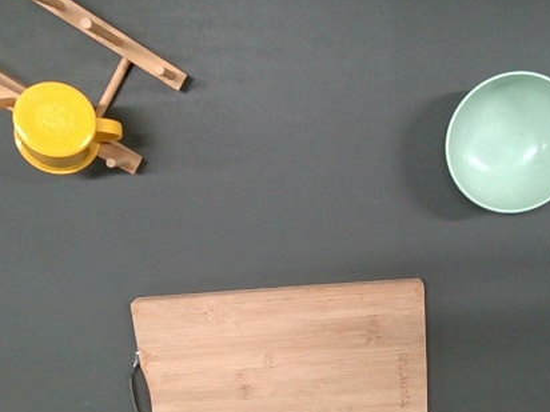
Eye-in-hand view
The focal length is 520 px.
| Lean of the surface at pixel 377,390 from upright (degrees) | 89 |
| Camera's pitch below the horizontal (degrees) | 81 |
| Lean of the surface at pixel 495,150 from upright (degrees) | 88 |
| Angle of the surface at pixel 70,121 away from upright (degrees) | 64 |
